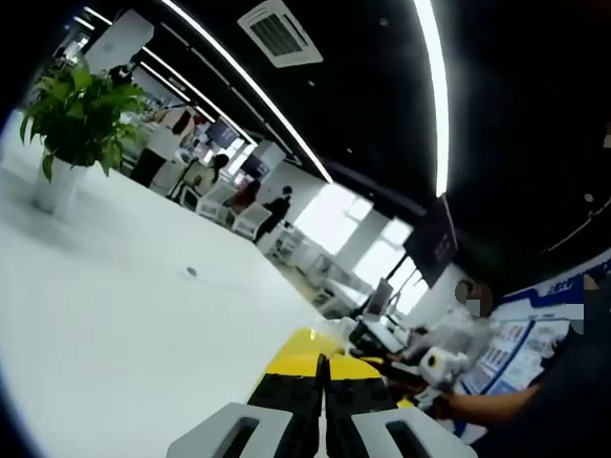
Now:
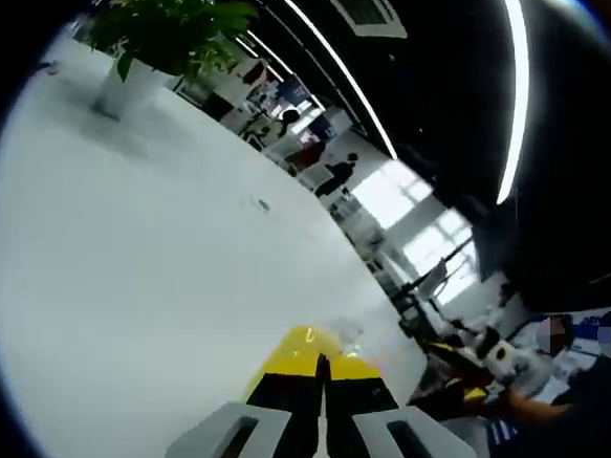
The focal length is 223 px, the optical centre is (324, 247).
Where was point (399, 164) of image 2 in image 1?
[336, 186]
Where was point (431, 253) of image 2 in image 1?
[382, 267]
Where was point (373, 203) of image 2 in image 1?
[316, 231]
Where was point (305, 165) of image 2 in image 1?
[243, 206]
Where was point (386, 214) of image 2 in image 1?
[330, 239]
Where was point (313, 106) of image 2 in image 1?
[246, 143]
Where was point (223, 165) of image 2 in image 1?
[153, 239]
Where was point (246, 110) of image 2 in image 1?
[179, 161]
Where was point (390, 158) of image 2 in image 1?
[326, 183]
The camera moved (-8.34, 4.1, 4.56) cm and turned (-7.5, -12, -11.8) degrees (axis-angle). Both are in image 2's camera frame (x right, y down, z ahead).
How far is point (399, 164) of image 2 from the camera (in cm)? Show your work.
In image 1: (336, 186)
Lens distortion: too large to triangulate
Estimated depth ≈ 504.6 cm
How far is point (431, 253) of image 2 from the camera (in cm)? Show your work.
In image 1: (382, 267)
Lens distortion: too large to triangulate
Estimated depth ≈ 419.6 cm
